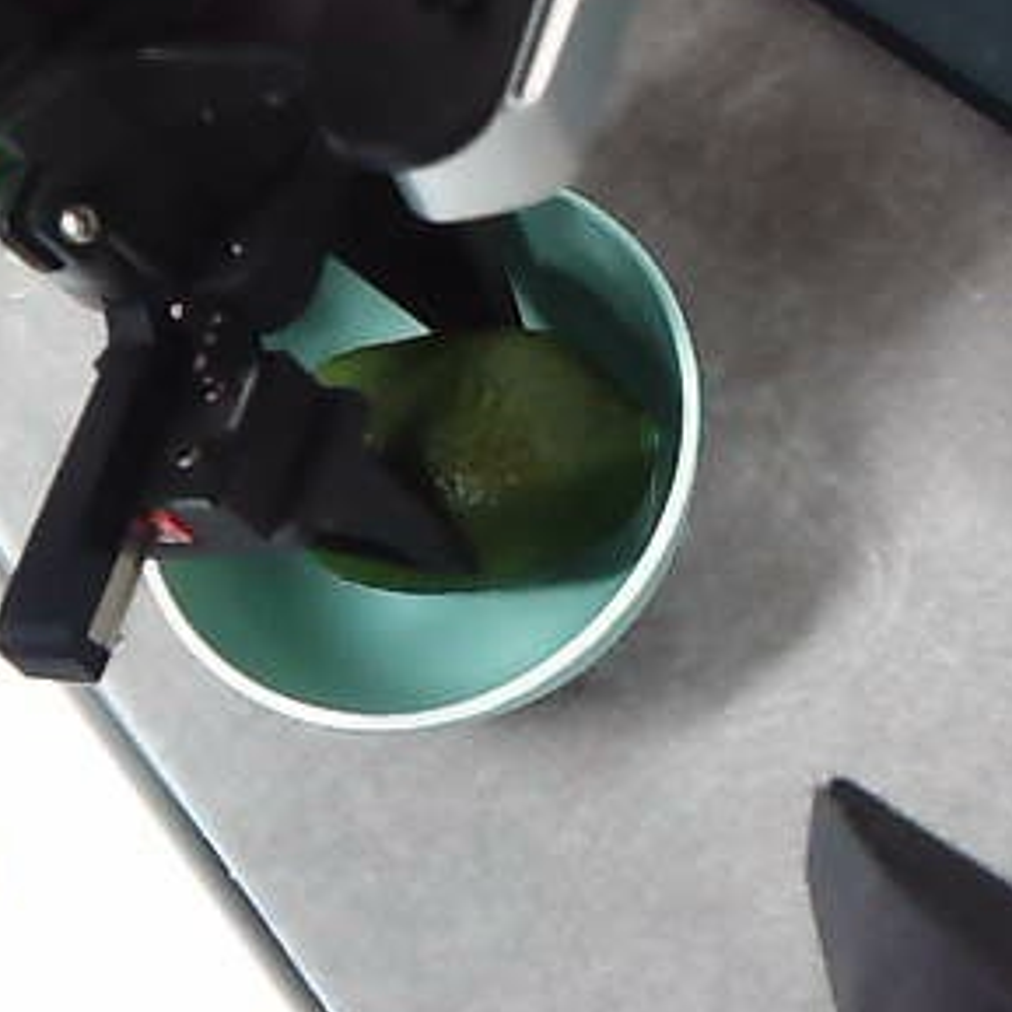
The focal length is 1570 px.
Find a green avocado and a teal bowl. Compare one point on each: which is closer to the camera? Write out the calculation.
Green avocado: at (495, 418), depth: about 30.4 cm
Teal bowl: at (334, 653), depth: about 33.8 cm
Depths: 30.4 < 33.8
Closer to the camera: green avocado
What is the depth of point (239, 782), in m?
0.363
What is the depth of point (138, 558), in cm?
25.0
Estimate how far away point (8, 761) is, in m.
0.384
